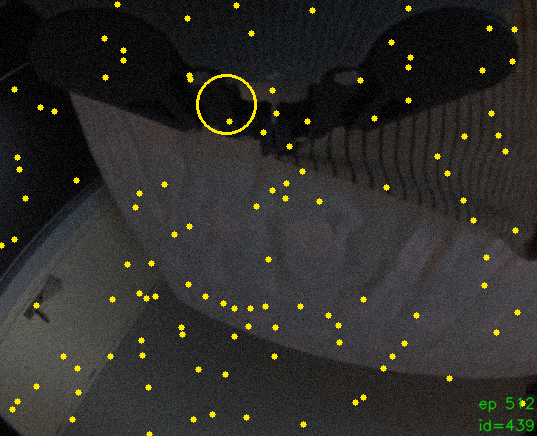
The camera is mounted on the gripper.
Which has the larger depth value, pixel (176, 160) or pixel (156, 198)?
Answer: pixel (156, 198)
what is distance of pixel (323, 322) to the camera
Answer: 18.2 inches
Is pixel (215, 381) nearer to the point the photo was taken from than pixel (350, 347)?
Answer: nope
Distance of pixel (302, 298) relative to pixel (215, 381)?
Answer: 39.0 inches
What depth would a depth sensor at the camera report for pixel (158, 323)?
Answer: 50.3 inches
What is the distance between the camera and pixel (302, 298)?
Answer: 16.9 inches
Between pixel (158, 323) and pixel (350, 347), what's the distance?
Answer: 47.9 inches
